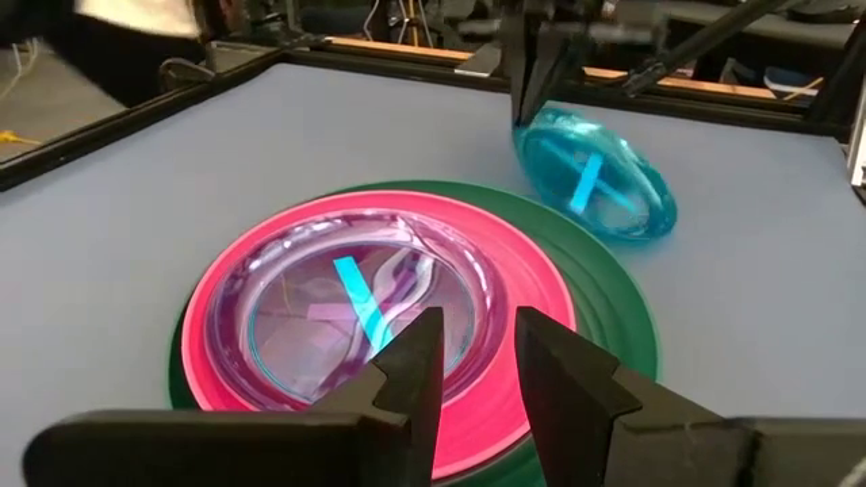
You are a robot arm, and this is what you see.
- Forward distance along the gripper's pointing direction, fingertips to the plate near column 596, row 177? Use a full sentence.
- The approach depth from the fingertips to the plate near column 596, row 177 is about 0.236 meters.
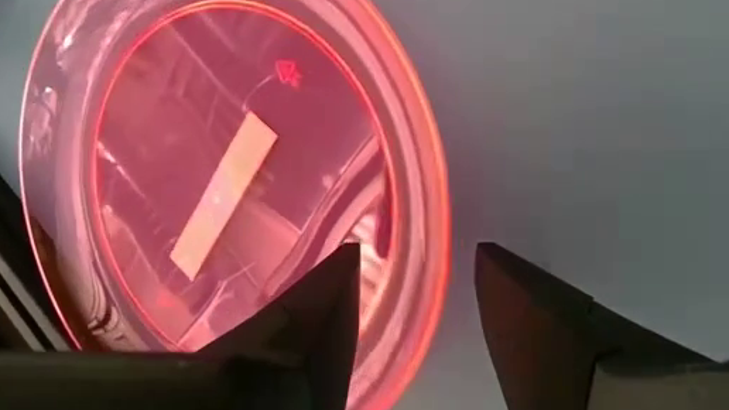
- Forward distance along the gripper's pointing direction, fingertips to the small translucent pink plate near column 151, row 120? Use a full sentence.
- The approach depth from the fingertips to the small translucent pink plate near column 151, row 120 is about 0.052 meters.
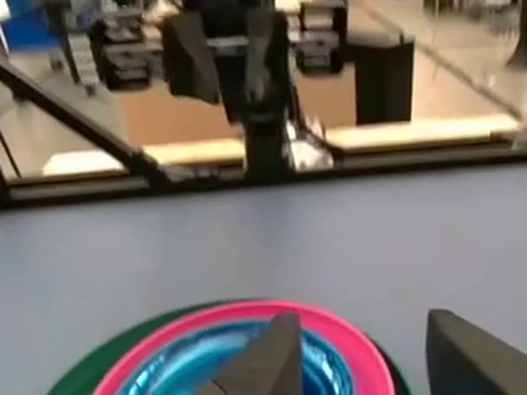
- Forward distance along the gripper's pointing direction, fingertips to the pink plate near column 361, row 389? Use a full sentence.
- The approach depth from the fingertips to the pink plate near column 361, row 389 is about 0.183 meters.
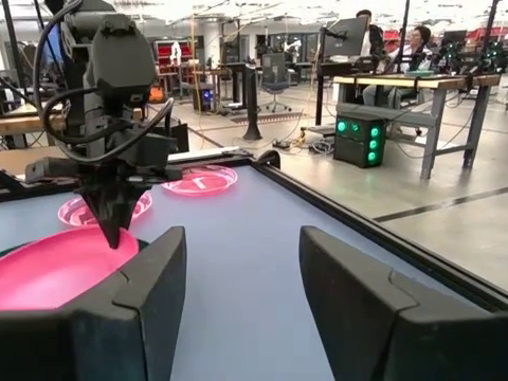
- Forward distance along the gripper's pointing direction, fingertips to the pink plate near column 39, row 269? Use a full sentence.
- The approach depth from the fingertips to the pink plate near column 39, row 269 is about 0.241 meters.
